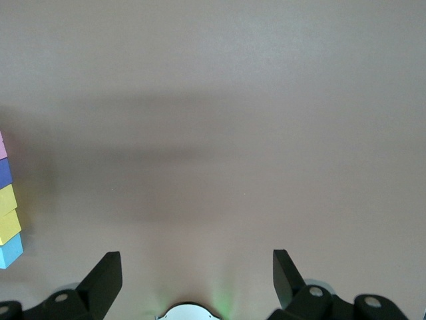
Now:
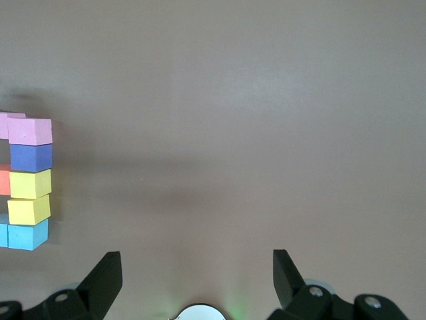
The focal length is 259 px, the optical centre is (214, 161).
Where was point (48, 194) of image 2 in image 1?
[14, 209]
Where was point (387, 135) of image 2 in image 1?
[383, 128]
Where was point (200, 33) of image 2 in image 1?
[158, 17]
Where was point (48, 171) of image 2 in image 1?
[9, 186]
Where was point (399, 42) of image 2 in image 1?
[405, 16]
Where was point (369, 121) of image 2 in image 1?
[363, 113]
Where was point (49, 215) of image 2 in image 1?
[20, 229]
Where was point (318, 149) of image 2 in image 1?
[305, 147]
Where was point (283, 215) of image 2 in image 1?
[268, 217]
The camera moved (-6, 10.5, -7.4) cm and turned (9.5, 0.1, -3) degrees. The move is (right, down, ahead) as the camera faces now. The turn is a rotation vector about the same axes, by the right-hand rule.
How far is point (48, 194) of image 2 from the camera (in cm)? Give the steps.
Same point in image 1: (14, 209)
Lens distortion: small
Without the rotation = (14, 209) rotated by (-9.5, -0.1, 3) degrees = (1, 244)
Parallax in y = 244 - 194 = 50 px
Pixels from centre = 244 - 161 = 83 px
Depth = (focal length * move down - pixels from centre * move ahead) / parallax = (259 * 10.5 - 83 * (-7.4)) / 50 = (2719.5 - (-614.2)) / 50 = 3333.7 / 50 = 66.7 cm
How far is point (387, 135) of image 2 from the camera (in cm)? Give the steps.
Same point in image 1: (383, 128)
Lens distortion: small
Without the rotation = (383, 128) rotated by (-9.5, -0.1, 3) degrees = (382, 180)
Parallax in y = 180 - 135 = 45 px
Pixels from centre = 180 - 161 = 19 px
Depth = (focal length * move down - pixels from centre * move ahead) / parallax = (259 * 10.5 - 19 * (-7.4)) / 45 = (2719.5 - (-140.6)) / 45 = 2860.1 / 45 = 63.6 cm
